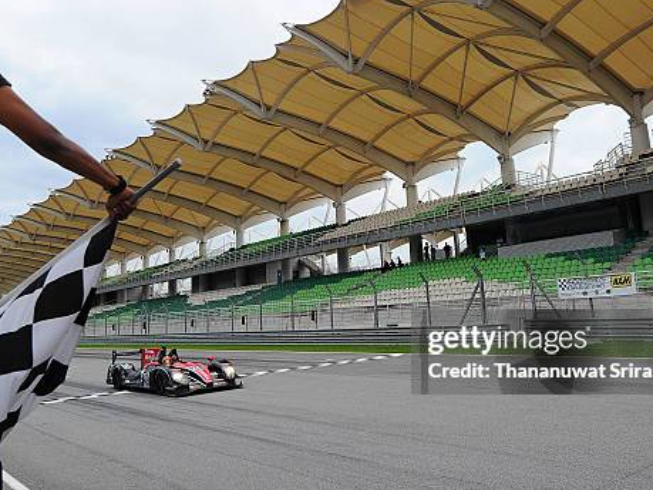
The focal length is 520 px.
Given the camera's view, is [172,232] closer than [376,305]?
No

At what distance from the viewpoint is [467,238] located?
33780mm

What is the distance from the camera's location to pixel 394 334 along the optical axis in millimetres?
18612

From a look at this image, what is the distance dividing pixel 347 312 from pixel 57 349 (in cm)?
2043

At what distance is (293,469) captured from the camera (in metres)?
4.03

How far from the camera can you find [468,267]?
2524cm

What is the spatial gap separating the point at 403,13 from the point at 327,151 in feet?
51.0

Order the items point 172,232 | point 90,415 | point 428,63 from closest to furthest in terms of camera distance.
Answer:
point 90,415 → point 428,63 → point 172,232

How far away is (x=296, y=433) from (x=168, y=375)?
422 cm

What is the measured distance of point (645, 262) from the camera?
58.0ft

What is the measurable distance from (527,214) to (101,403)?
22.7 meters

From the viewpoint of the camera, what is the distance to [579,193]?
23.8 meters

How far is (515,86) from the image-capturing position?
2724 cm

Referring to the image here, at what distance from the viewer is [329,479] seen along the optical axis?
372cm

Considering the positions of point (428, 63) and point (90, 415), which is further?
point (428, 63)

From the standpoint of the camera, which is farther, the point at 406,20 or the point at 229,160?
the point at 229,160

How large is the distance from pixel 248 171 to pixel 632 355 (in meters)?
33.5

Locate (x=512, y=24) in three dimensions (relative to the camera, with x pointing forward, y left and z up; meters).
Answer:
(21.00, -7.49, 8.83)

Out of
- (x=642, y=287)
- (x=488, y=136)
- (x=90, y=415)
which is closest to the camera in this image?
(x=90, y=415)

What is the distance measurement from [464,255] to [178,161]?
102 ft

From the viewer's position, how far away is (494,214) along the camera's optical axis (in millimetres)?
26948

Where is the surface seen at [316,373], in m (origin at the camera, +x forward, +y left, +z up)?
(11.17, 0.21, -2.78)

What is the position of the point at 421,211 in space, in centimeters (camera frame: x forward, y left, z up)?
(3376, -619, 217)
